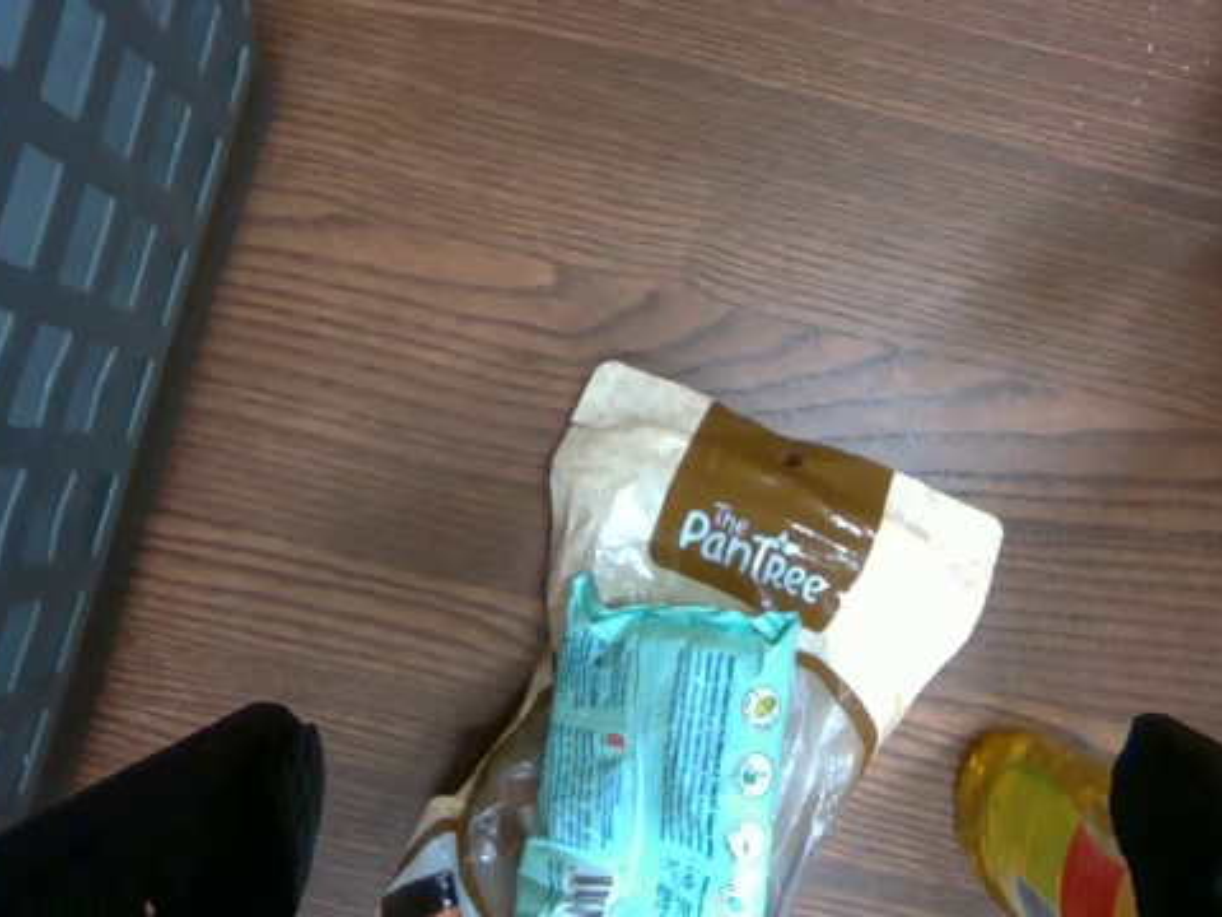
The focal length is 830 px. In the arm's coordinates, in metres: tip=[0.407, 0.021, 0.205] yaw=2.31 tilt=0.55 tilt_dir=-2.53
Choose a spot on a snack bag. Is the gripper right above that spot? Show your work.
Snack bag: pixel (742, 520)
Spot straight below the gripper: (659, 620)
Gap right in the image ≈ 0.027 m
Gap up in the image ≈ 0.031 m
Image right, in the arm's axes = (cos(yaw), sin(yaw)) = (cos(2.31), sin(2.31)) = (-0.674, 0.739)
Image up, in the arm's axes = (-sin(yaw), cos(yaw)) = (-0.739, -0.674)
Move = gap right * image right + gap up * image up = 0.027 * (-0.674, 0.739) + 0.031 * (-0.739, -0.674) = (-0.041, -0.001) m
Goal = tip + move = (0.407, 0.021) + (-0.041, -0.001) = (0.366, 0.020) m
Distance to move = sqrt((-0.041)^2 + (-0.001)^2) = 0.041 m
Lined up (within 0.02 m)? 0.041 >= 0.02, so no
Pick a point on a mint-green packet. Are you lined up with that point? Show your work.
Mint-green packet: pixel (653, 841)
Spot straight below the gripper: (659, 620)
Gap right in the image ≈ 0.000 m
Gap up in the image ≈ -0.066 m
Image right, in the arm's axes = (cos(yaw), sin(yaw)) = (cos(2.31), sin(2.31)) = (-0.674, 0.739)
Image up, in the arm's axes = (-sin(yaw), cos(yaw)) = (-0.739, -0.674)
Move = gap right * image right + gap up * image up = 0.000 * (-0.674, 0.739) + (-0.066) * (-0.739, -0.674) = (0.049, 0.044) m
Goal = tip + move = (0.407, 0.021) + (0.049, 0.044) = (0.456, 0.065) m
Distance to move = sqrt(0.049^2 + 0.044^2) = 0.066 m
Lined up (within 0.02 m)? 0.066 >= 0.02, so no
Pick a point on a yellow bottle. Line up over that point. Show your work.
Yellow bottle: pixel (1032, 793)
Spot straight below the gripper: (659, 620)
Gap right in the image ≈ 0.121 m
Gap up in the image ≈ -0.056 m
Image right, in the arm's axes = (cos(yaw), sin(yaw)) = (cos(2.31), sin(2.31)) = (-0.674, 0.739)
Image up, in the arm's axes = (-sin(yaw), cos(yaw)) = (-0.739, -0.674)
Move = gap right * image right + gap up * image up = 0.121 * (-0.674, 0.739) + (-0.056) * (-0.739, -0.674) = (-0.040, 0.127) m
Goal = tip + move = (0.407, 0.021) + (-0.040, 0.127) = (0.367, 0.148) m
Distance to move = sqrt((-0.040)^2 + 0.127^2) = 0.133 m
Lined up already (within 0.02 m)? 0.133 >= 0.02, so no
